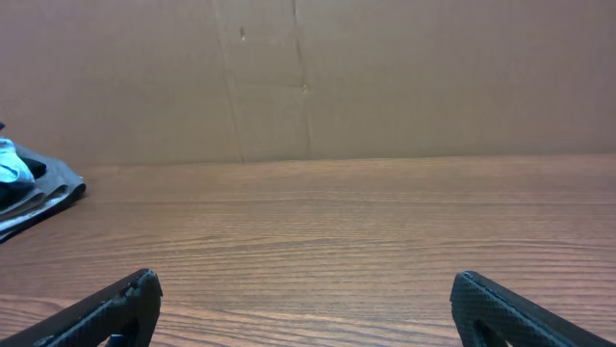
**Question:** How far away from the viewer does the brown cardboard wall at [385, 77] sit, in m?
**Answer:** roughly 0.575 m

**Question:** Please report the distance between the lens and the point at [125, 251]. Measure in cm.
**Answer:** roughly 42.4 cm

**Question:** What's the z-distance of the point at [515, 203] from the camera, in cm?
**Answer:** roughly 44.3 cm

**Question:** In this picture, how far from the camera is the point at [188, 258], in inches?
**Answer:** roughly 15.7 in

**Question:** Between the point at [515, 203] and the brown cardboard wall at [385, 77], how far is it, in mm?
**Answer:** roughly 298 mm

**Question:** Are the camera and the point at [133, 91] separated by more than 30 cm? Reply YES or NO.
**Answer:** YES

